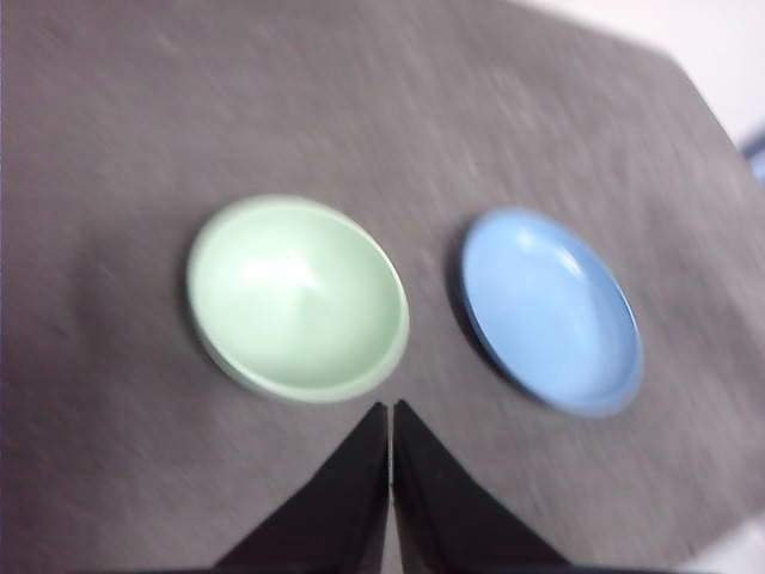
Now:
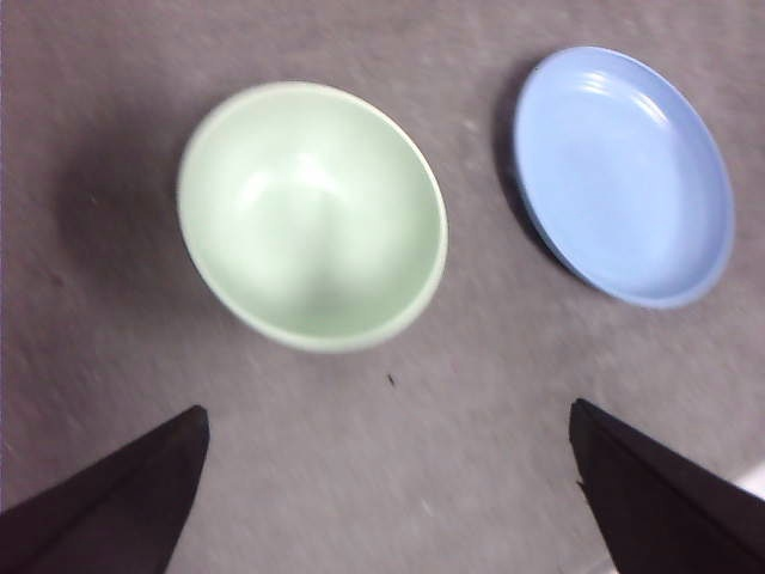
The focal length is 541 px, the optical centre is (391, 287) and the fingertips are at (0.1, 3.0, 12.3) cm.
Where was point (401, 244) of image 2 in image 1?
[366, 332]
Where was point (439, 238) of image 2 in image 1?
[397, 331]
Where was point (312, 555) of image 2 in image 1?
out of view
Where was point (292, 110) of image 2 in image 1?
[292, 222]
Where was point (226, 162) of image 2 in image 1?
[233, 250]
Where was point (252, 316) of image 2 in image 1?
[243, 367]
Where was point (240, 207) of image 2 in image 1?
[237, 289]
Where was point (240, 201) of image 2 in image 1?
[237, 285]
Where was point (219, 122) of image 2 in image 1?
[233, 223]
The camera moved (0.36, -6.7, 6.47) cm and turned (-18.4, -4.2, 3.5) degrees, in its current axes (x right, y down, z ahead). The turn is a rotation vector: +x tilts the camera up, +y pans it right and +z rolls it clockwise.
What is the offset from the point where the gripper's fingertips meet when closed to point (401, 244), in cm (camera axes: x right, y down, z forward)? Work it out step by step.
In image 1: (366, 332)
Lens distortion: small
Corrected for the turn = (366, 332) rotated by (18.4, 4.2, -3.5) degrees = (403, 156)
Disparity in y = 156 - 244 = -88 px
Pixels from centre = 156 - 287 = -131 px
Depth = (focal length * move down - pixels from centre * move ahead) / disparity = (541 * (-6.7) - (-131) * 6.47) / (-88) = (-3624.7 - (-847.57)) / (-88) = -2777.13 / (-88) = 31.6 cm
Right of the camera = (x - centre x) * depth / focal length = (401 - 391) * 31.6 / 541 = 0.6 cm
Down from the camera = (y - centre y) * depth / focal length = (244 - 287) * 31.6 / 541 = -2.5 cm
From the fingertips = (right, down, depth) - fingertips = (0.6, -2.5, 31.6) - (0.1, 3.0, 12.3) = (0.5, -5.5, 19.3) cm
Would the fingertips close on that exact spot? no
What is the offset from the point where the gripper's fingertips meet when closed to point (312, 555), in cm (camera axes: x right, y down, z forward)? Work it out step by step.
In image 1: out of view, so can't triangulate
Depth ~ 28.6 cm
Right of the camera ~ -4.1 cm
Down from the camera ~ 14.0 cm
From the fingertips = (right, down, depth) - fingertips = (-4.1, 14.0, 28.6) - (0.1, 3.0, 12.3) = (-4.2, 11.0, 16.3) cm
Would the fingertips close on that exact spot? no
